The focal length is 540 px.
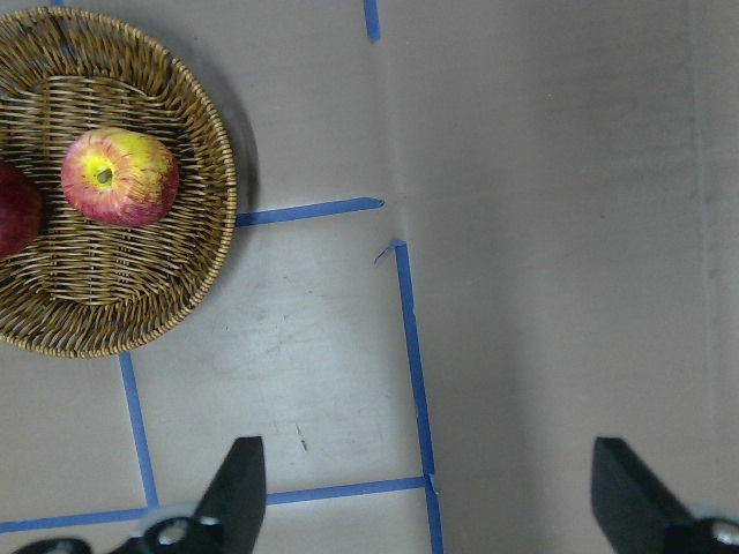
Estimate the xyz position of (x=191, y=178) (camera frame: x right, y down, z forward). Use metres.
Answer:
(-0.147, -0.077, 0.420)

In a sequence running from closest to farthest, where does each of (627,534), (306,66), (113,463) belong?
1. (627,534)
2. (306,66)
3. (113,463)

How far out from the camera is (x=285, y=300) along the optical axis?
1.431ft

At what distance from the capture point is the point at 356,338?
440 mm

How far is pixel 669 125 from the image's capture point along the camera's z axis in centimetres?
40.8

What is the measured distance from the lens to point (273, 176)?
1.381 feet

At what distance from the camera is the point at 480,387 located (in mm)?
445

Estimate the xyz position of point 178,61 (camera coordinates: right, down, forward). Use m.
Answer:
(-0.143, -0.153, 0.382)

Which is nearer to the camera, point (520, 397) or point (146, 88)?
point (146, 88)

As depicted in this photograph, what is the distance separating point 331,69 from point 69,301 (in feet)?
0.913

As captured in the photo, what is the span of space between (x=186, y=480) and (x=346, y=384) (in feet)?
0.538

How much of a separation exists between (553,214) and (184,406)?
0.341 metres

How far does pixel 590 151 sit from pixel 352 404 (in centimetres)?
27.6

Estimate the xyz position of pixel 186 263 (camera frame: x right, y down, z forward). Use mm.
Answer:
(-152, -10, 424)

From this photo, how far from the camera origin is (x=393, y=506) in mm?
464

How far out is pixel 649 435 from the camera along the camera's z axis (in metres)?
0.449

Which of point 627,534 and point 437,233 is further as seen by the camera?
point 437,233

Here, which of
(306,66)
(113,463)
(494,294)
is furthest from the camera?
(113,463)

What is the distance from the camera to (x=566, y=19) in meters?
0.396

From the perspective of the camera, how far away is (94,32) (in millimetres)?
386

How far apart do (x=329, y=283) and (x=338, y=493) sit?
0.599 ft

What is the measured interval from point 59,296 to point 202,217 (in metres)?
0.135

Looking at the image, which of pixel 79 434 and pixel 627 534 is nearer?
pixel 627 534
